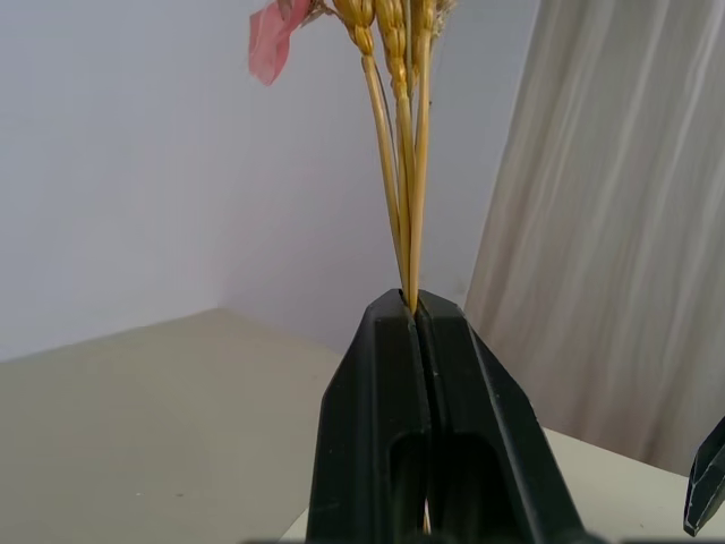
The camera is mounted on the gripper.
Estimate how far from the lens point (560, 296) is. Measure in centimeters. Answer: 124.3 centimeters
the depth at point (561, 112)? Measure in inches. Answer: 47.0 inches
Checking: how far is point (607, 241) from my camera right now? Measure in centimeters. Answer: 116.7 centimeters
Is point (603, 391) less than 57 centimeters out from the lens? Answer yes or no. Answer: no
